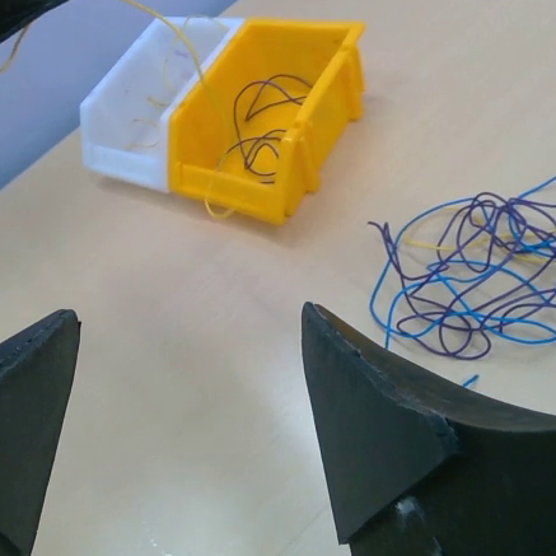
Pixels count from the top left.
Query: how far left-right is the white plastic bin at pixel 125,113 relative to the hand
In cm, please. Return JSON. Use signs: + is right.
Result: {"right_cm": -7.7}
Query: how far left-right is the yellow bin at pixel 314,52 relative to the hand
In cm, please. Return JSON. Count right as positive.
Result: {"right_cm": 10.6}
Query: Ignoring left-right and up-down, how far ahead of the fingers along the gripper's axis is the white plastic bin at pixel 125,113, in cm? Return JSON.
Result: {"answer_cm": 36.8}
